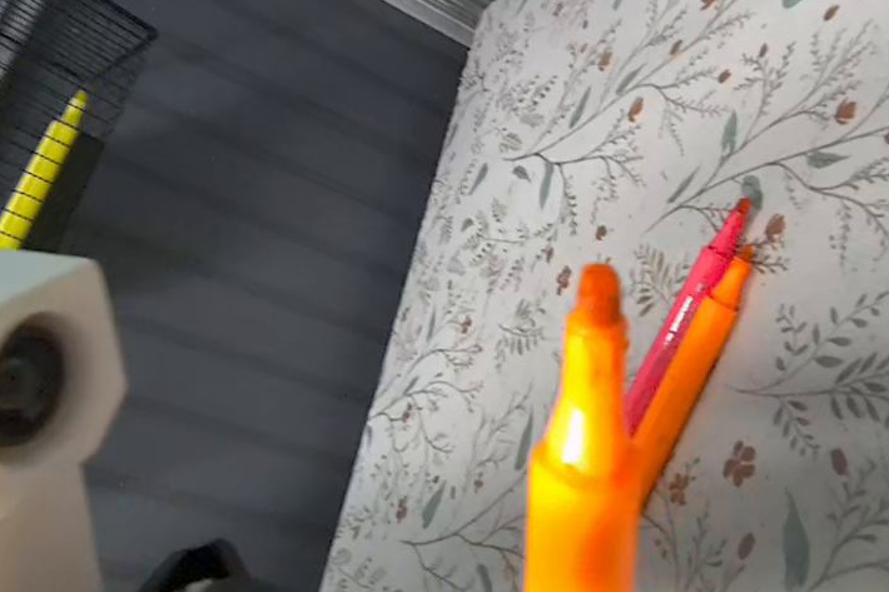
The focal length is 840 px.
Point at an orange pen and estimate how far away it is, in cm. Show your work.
Position in the image: (585, 497)
Edges: (525, 560), (635, 566)
Span in the image = √((635 − 525)² + (566 − 560)²) = 110 px
Actual span ≈ 1.4 cm
Distance = focal length × actual span ÷ span in the image = 840 × 1.4 ÷ 110 = 10.7 cm
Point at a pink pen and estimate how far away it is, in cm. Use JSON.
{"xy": [718, 252], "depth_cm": 37.0}
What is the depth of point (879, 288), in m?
0.30
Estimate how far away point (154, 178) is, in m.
0.72
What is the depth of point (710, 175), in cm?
41.6
